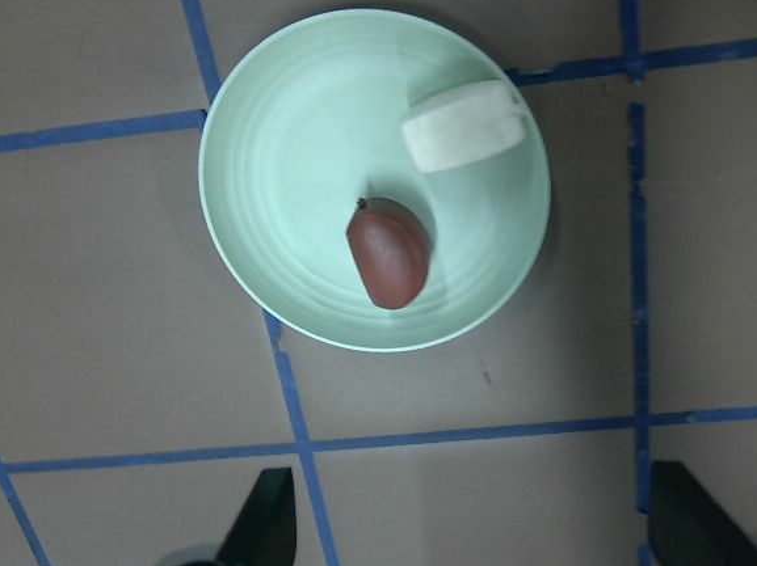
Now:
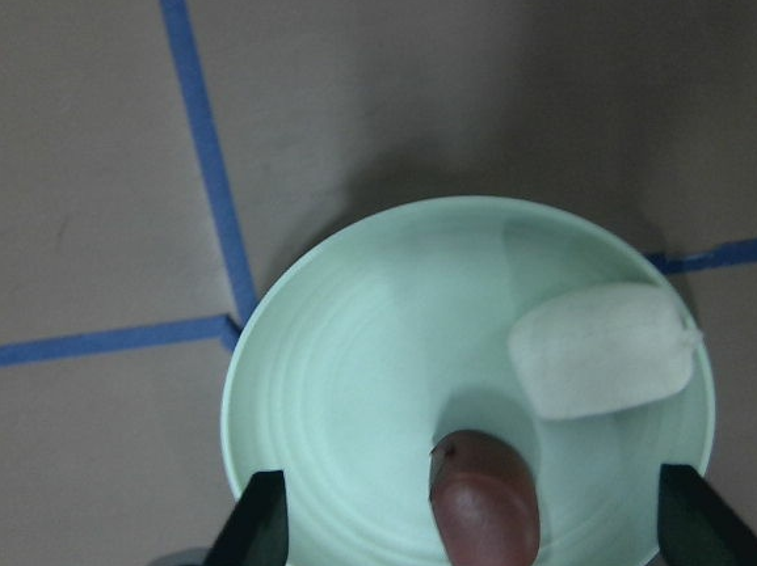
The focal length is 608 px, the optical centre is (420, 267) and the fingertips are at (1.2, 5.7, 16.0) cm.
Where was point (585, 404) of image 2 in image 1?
[449, 159]
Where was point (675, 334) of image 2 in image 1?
[506, 106]
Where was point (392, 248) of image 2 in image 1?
[318, 53]
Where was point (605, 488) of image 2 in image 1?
[483, 252]
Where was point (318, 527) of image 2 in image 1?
[276, 275]
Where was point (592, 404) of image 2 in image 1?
[453, 159]
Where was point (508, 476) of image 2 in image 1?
[403, 220]
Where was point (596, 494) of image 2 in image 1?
[477, 257]
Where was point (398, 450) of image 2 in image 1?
[331, 217]
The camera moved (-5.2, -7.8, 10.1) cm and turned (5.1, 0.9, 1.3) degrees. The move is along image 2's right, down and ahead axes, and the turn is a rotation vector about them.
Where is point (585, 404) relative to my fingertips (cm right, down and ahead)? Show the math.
Same point in image 1: (449, 159)
Lens distortion: small
Corrected for the turn = (449, 159) rotated by (-5.1, -0.9, -1.3) degrees = (437, 214)
Parallax in y = 214 - 404 = -190 px
Pixels from centre = 214 - 267 = -53 px
Depth = (focal length * move down - pixels from centre * move ahead) / parallax = (608 * (-7.8) - (-53) * 10.1) / (-190) = (-4742.4 - (-535.3)) / (-190) = -4207.1 / (-190) = 22.1 cm
Right of the camera = (x - centre x) * depth / focal length = (585 - 420) * 22.1 / 608 = 6.0 cm
Down from the camera = (y - centre y) * depth / focal length = (404 - 267) * 22.1 / 608 = 5.0 cm
Offset = (right, down, depth) - fingertips = (6.0, 5.0, 22.1) - (1.2, 5.7, 16.0) = (4.8, -0.7, 6.1) cm
If I closed now, would that point be between the fingertips? no
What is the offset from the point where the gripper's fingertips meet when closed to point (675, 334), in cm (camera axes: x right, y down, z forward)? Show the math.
Same point in image 1: (506, 106)
Lens distortion: small
Corrected for the turn = (506, 106) rotated by (-5.1, -0.9, -1.3) degrees = (492, 161)
Parallax in x = 492 - 675 = -183 px
Pixels from centre = 492 - 420 = 72 px
Depth = (focal length * move right - pixels from centre * move ahead) / parallax = (608 * (-5.2) - 72 * 10.1) / (-183) = (-3161.6 - 727.2) / (-183) = -3888.8 / (-183) = 21.3 cm
Right of the camera = (x - centre x) * depth / focal length = (675 - 420) * 21.3 / 608 = 8.9 cm
Down from the camera = (y - centre y) * depth / focal length = (334 - 267) * 21.3 / 608 = 2.3 cm
Offset = (right, down, depth) - fingertips = (8.9, 2.3, 21.3) - (1.2, 5.7, 16.0) = (7.7, -3.4, 5.3) cm
If I closed now, would that point be between the fingertips? no
